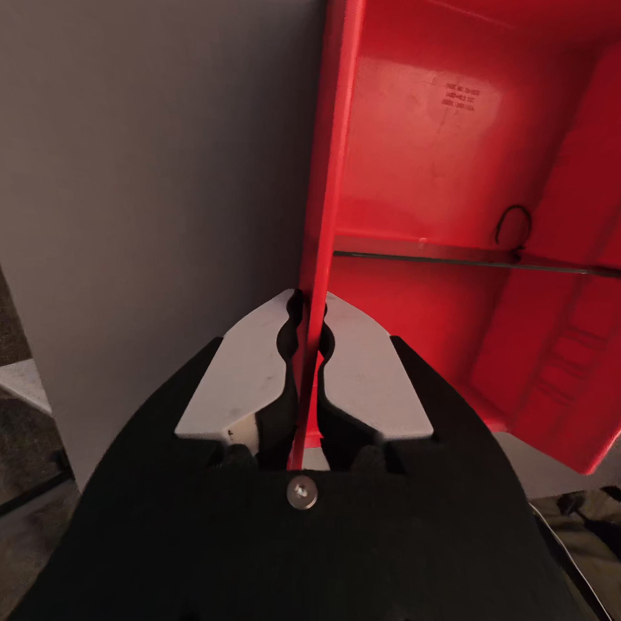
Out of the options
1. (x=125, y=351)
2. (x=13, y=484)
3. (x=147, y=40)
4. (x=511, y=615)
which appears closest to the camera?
(x=511, y=615)

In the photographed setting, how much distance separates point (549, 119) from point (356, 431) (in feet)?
0.829

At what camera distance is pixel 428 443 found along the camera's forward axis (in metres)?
0.062

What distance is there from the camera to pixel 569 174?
0.187 m

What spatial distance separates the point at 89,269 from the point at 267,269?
0.112 metres

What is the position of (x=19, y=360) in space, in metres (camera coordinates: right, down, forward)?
(-0.958, 0.164, 0.859)

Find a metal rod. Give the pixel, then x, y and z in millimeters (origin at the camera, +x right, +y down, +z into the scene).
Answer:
[470, 263], at (102, -30, 166)

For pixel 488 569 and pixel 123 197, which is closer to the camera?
pixel 488 569

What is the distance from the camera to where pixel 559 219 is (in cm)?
19.3

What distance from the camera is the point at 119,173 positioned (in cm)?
15.1

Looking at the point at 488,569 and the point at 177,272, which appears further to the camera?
the point at 177,272

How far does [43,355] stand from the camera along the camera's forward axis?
181 millimetres

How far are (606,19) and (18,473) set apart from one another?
69.91 inches

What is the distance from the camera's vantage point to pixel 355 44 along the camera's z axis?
7.6 centimetres

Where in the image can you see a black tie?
(510, 222)

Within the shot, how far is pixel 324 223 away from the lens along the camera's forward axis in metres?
0.094

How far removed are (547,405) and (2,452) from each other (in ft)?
5.341

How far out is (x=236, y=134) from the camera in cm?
15.5

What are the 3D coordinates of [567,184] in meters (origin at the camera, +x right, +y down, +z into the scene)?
(0.185, -0.091, 0.188)
